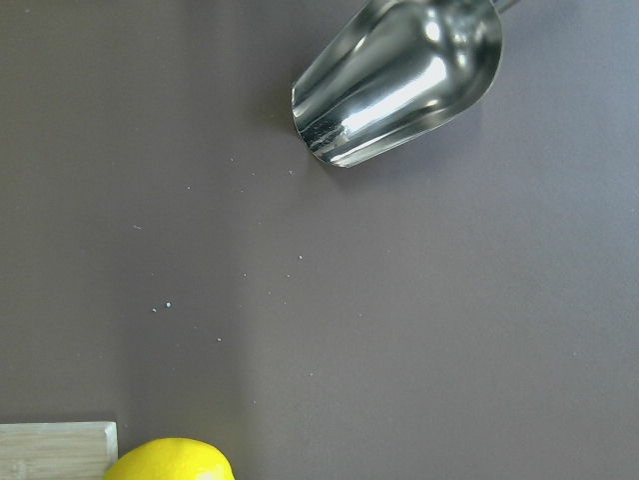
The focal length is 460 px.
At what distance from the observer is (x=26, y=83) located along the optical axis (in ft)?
1.102

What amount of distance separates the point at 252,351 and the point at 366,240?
4.70 inches

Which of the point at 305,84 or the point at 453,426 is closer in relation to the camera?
the point at 305,84

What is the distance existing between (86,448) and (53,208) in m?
0.178

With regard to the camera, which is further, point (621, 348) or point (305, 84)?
point (621, 348)

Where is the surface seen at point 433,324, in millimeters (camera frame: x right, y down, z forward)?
(85, 65, 348)

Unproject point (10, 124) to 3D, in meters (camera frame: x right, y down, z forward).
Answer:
(-0.227, -0.083, 0.336)

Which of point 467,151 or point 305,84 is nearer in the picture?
point 305,84

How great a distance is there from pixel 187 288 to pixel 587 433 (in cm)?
32.5

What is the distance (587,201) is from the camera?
0.349m

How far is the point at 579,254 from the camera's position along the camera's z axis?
1.147 ft

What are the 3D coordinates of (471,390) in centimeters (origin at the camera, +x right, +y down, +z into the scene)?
(11.5, 11.5, 35.1)

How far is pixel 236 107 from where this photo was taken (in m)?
0.340

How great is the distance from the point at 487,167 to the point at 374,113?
0.097 m

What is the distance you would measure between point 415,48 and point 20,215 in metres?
0.308

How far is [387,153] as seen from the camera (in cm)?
34.4

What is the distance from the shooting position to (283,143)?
342 millimetres

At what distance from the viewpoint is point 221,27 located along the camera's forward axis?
33.9 cm

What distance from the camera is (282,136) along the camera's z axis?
34.2 centimetres

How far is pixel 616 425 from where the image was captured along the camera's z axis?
35.5 centimetres

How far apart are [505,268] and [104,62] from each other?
334mm
